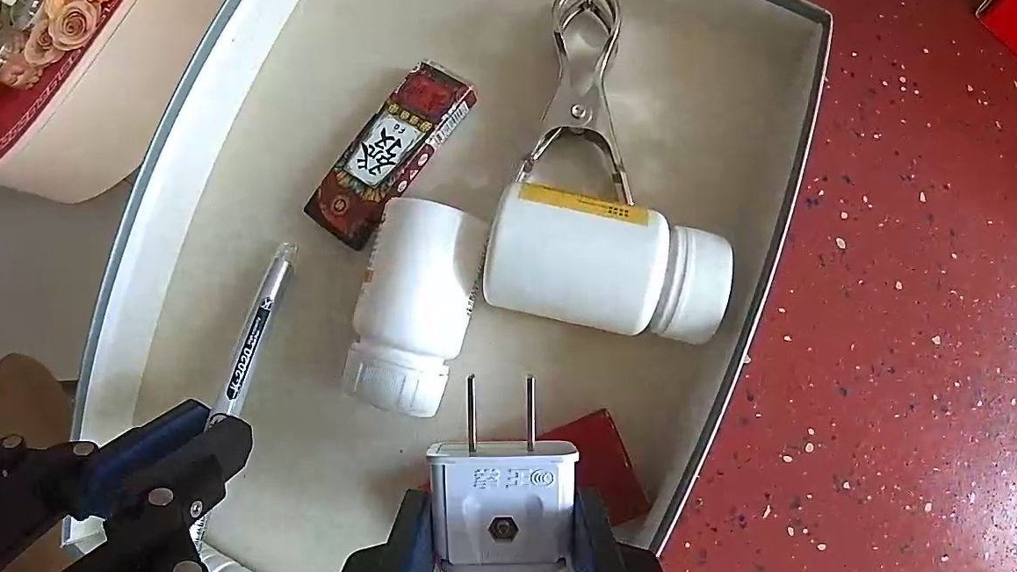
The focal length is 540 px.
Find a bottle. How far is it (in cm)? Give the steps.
Location: (573, 257)
Edge pixels: (596, 327), (623, 203)
Apparent size = sqrt((623 - 596)^2 + (327 - 203)^2) = 127 px
True size ≈ 3.3 cm
Distance = focal length * true size / apparent size = 540 * 3.3 / 127 = 14.0 cm
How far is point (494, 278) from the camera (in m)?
0.134
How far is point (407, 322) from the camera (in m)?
0.139
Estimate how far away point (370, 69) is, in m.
0.177
